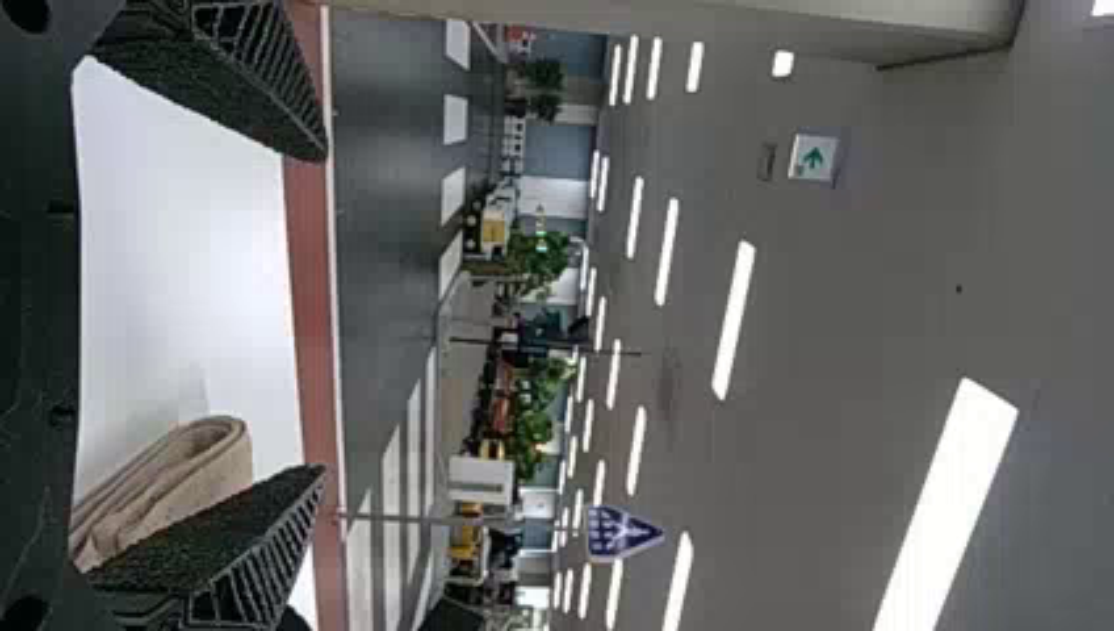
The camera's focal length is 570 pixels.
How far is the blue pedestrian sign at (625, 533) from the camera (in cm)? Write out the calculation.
Actual size ≈ 48.3 cm
Edges: (589, 533), (663, 533)
Size in pixels = 663 - 589 = 74 px
Depth = focal length · actual size / size in pixels = 570 · 48.3 / 74 = 372.0 cm
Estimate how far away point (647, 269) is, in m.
7.64
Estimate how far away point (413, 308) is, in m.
5.50
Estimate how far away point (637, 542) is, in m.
3.46
